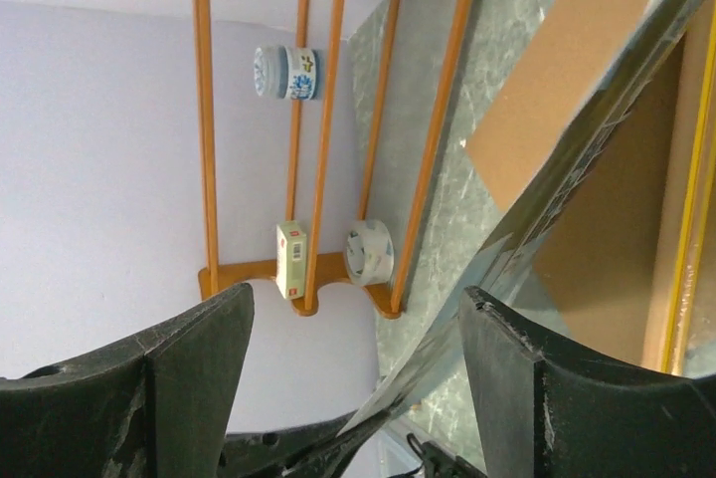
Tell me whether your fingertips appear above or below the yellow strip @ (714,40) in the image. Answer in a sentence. In the image, the fingertips are below the yellow strip @ (714,40).
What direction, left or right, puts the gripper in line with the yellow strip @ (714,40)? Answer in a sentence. I'd say right.
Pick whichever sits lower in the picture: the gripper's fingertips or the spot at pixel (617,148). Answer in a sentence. In the picture, the gripper's fingertips appear lower than the spot at pixel (617,148).
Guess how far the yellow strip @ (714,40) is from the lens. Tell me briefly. Depth: 11.0 in.
